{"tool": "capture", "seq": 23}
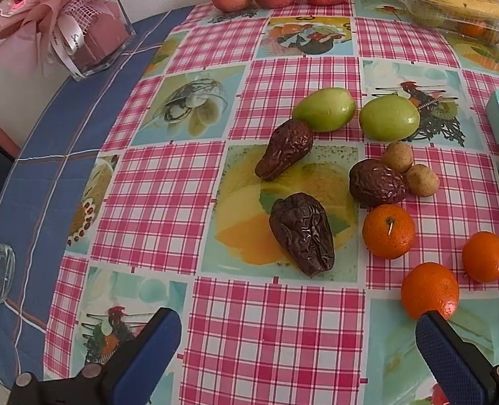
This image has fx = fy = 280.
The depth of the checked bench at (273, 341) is one hundred sixty-five millimetres.
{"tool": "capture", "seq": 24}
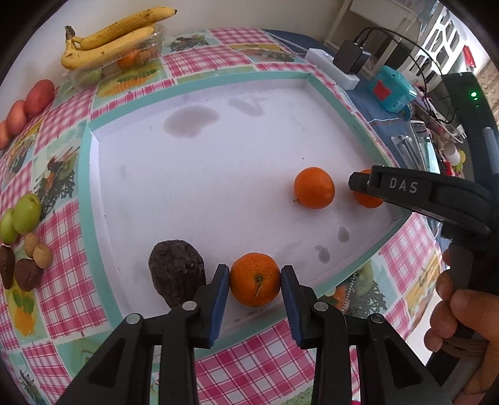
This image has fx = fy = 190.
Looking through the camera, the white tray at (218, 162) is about one hundred sixty-two millimetres away.
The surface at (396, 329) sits one hundred forty-four millimetres from the camera.
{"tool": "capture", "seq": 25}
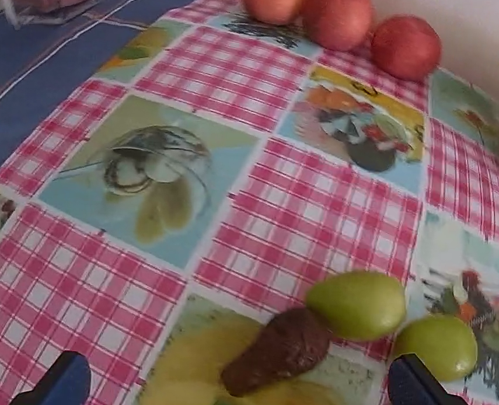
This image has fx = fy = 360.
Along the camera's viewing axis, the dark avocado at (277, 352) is one hundred forty-eight millimetres out.
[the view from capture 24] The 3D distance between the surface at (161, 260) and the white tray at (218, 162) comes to ninety-eight millimetres.
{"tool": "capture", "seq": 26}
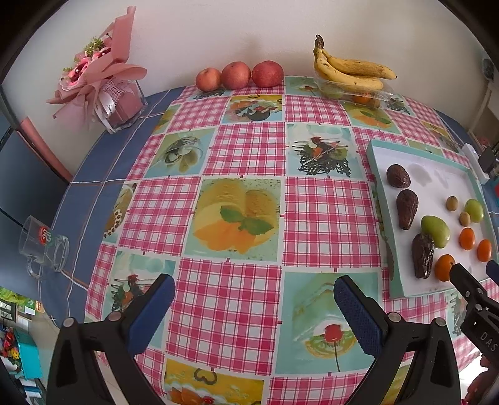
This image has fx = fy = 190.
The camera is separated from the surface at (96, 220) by two hundred sixty-seven millimetres.
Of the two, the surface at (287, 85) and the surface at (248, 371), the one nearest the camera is the surface at (248, 371).
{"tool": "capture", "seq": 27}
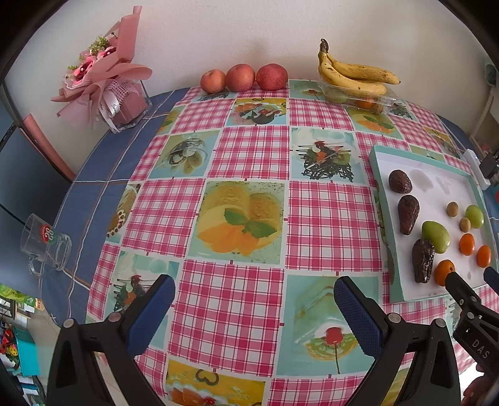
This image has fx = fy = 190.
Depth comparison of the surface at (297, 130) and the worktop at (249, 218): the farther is the surface at (297, 130).
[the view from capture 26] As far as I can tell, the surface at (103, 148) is three hundred seventy-eight millimetres from the camera.
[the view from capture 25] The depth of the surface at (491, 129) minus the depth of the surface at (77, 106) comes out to sixty-nine millimetres.
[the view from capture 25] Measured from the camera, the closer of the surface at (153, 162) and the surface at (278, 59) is the surface at (153, 162).
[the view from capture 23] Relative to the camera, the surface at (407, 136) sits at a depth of one hundred ninety-six millimetres.
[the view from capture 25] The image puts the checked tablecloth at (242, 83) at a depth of two hundred eighty-three millimetres.
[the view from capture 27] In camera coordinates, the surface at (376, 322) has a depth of sixty-one millimetres.
